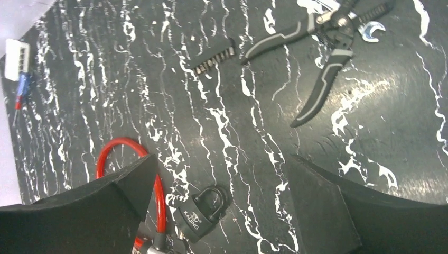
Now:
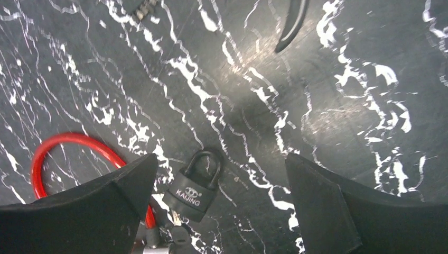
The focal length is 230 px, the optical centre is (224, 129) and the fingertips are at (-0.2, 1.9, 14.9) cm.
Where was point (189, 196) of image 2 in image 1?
[192, 219]
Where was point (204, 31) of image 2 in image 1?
[240, 94]
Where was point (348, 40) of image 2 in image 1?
[357, 135]
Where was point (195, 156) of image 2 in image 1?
[207, 189]
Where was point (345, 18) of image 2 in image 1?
[358, 116]
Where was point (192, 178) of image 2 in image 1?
[199, 205]
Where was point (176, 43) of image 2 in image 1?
[218, 97]
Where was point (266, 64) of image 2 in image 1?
[281, 134]
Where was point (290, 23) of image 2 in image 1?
[307, 107]
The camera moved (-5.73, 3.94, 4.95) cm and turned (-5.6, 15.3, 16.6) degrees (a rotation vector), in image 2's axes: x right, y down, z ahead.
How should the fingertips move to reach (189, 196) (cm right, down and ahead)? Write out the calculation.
In image 1: (192, 219)
Lens distortion: small
Without the rotation = (192, 219) rotated by (5.6, -15.3, -16.6) degrees = (154, 213)
Shift in x = 154 - 189 = -35 px
Pixels from centre = 154 - 224 = -70 px
Depth = (focal length * move right - pixels from centre * move ahead) / shift = (230 * (-5.73) - (-70) * 4.95) / (-35) = (-1317.9 - (-346.5)) / (-35) = -971.4 / (-35) = 27.8 cm
Right of the camera = (x - centre x) * depth / focal length = (189 - 224) * 27.8 / 230 = -4.2 cm
Down from the camera = (y - centre y) * depth / focal length = (196 - 129) * 27.8 / 230 = 8.1 cm
Offset = (right, down, depth) - fingertips = (-4.2, 8.1, 27.8) - (-0.2, 1.9, 14.9) = (-4.0, 6.2, 12.9) cm
Between the fingers? no
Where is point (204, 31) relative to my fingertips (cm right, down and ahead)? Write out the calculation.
In image 1: (240, 94)
Lens distortion: small
Without the rotation = (240, 94) rotated by (5.6, -15.3, -16.6) degrees = (164, 76)
Shift in y = 76 - 31 = 45 px
Pixels from centre = 76 - 129 = -53 px
Depth = (focal length * move down - pixels from centre * move ahead) / shift = (230 * 3.94 - (-53) * 4.95) / 45 = (906.2 - (-262.35)) / 45 = 1168.55 / 45 = 26.0 cm
Right of the camera = (x - centre x) * depth / focal length = (204 - 224) * 26.0 / 230 = -2.3 cm
Down from the camera = (y - centre y) * depth / focal length = (31 - 129) * 26.0 / 230 = -11.1 cm
Offset = (right, down, depth) - fingertips = (-2.3, -11.1, 26.0) - (-0.2, 1.9, 14.9) = (-2.1, -13.0, 11.1) cm
Between the fingers? no
